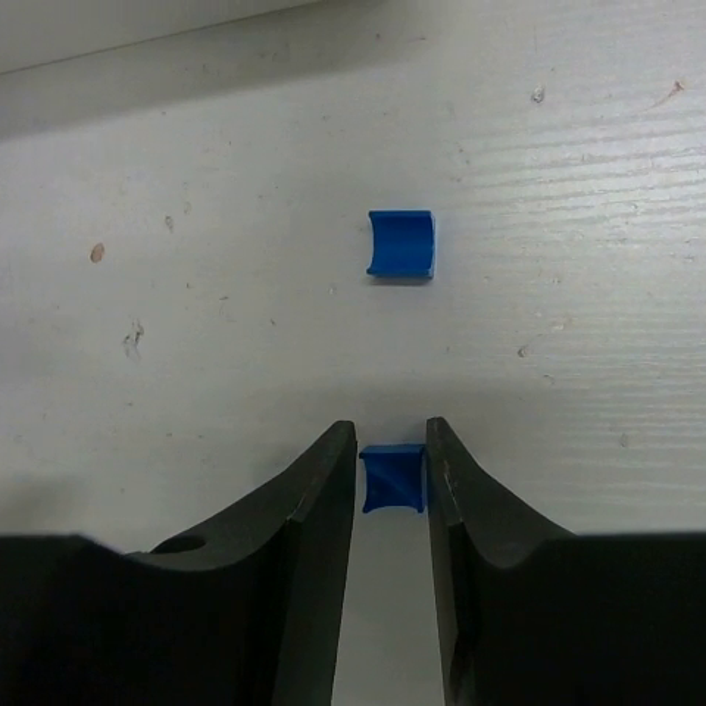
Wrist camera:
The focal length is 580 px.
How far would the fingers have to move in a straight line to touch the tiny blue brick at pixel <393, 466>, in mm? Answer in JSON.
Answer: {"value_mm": 10}
